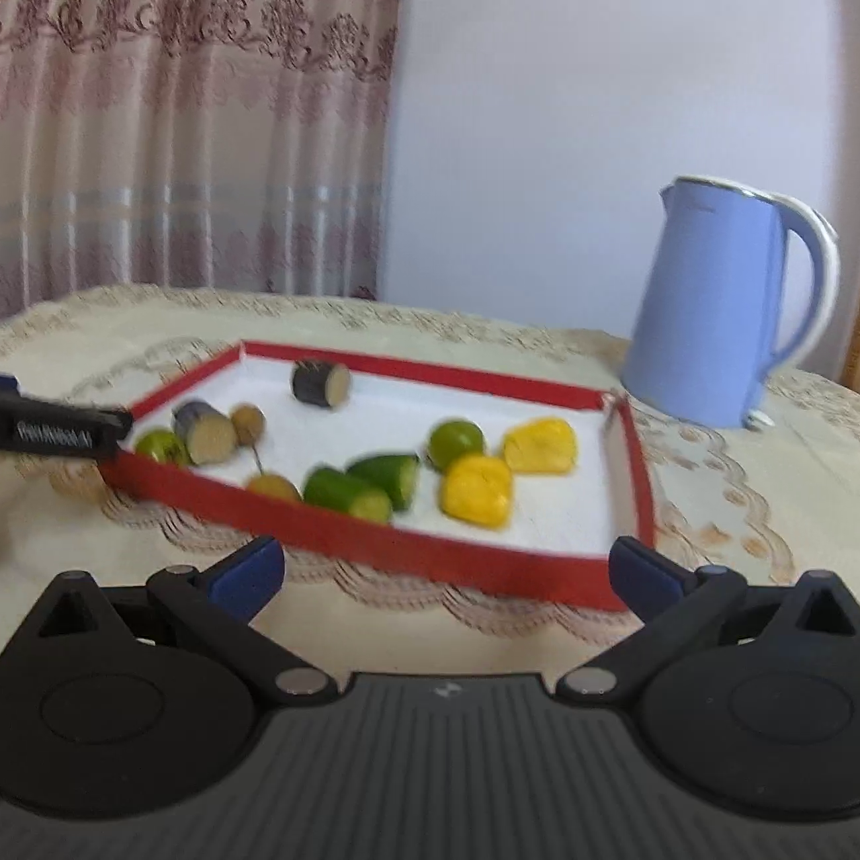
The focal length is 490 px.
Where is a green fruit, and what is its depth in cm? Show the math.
Position in the image: (452, 440)
Edge pixels: (428, 454), (480, 430)
Size in pixels = sqrt((480 - 428)^2 + (454 - 430)^2) = 57 px
True size: about 3.4 cm
Depth = focal length * true size / size in pixels = 490 * 3.4 / 57 = 29.2 cm
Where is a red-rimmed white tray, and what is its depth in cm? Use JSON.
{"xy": [511, 559], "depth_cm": 20.6}
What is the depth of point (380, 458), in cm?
25.5
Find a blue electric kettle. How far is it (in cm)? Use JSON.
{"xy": [701, 356], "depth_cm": 40.8}
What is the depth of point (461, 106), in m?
1.105
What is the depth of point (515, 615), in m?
0.208
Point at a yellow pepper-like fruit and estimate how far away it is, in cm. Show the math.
Position in the image: (477, 485)
Edge pixels: (441, 482), (513, 496)
Size in pixels = sqrt((513 - 441)^2 + (496 - 482)^2) = 73 px
True size: about 3.9 cm
Depth = focal length * true size / size in pixels = 490 * 3.9 / 73 = 26.2 cm
